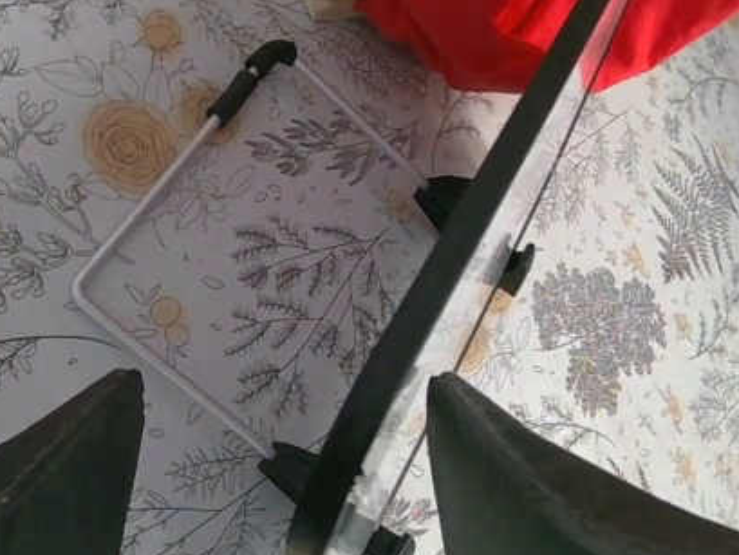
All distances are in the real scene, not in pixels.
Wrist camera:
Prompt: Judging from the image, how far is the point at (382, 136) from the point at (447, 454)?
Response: 27.1 centimeters

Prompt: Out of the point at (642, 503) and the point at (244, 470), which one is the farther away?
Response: The point at (244, 470) is deeper.

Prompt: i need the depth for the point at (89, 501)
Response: 10.6 centimeters, roughly.

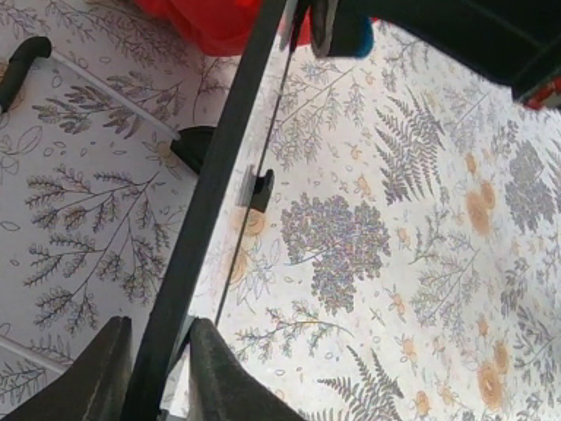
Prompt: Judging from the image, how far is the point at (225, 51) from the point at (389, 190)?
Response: 23.5 centimeters

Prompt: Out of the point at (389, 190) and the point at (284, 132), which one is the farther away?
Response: The point at (389, 190) is deeper.

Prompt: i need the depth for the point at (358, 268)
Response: 48.2 centimeters, roughly.

